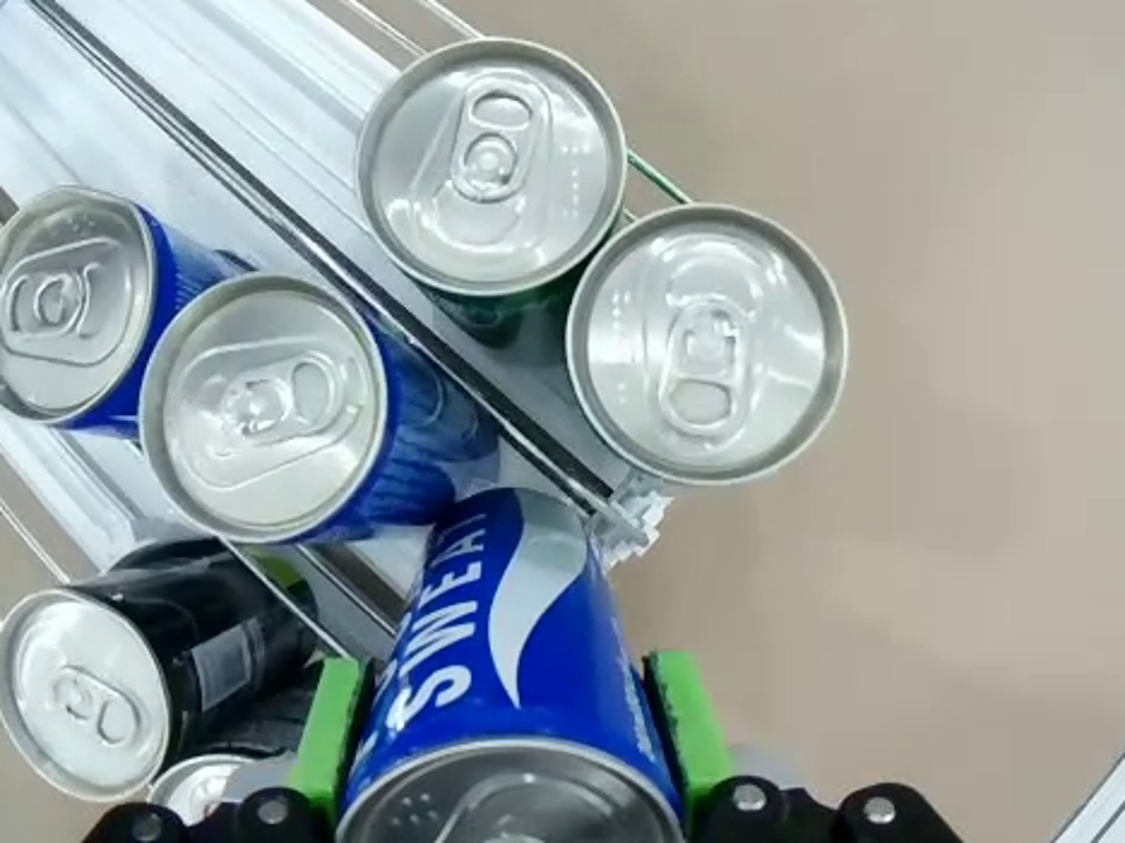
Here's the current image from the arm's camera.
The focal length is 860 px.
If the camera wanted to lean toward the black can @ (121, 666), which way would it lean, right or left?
Left

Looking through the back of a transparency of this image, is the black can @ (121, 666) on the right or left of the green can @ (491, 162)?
Right

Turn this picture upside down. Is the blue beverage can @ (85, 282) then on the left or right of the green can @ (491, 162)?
Right

